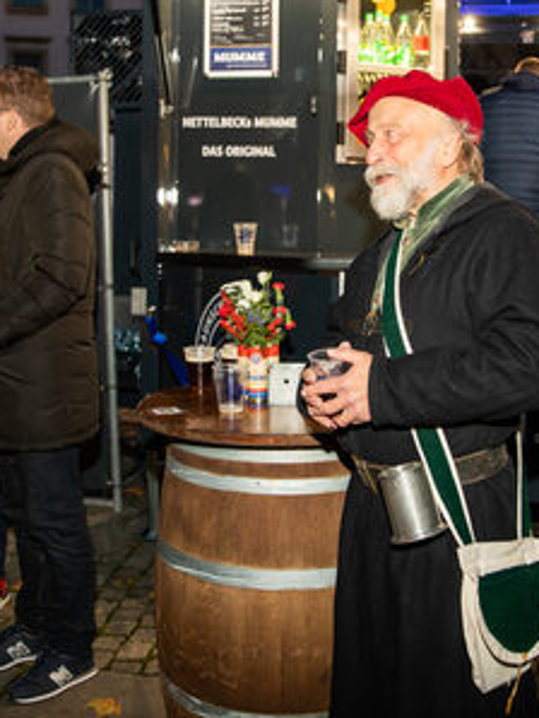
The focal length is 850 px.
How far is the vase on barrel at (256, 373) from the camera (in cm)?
305.9
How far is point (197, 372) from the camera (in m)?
3.430
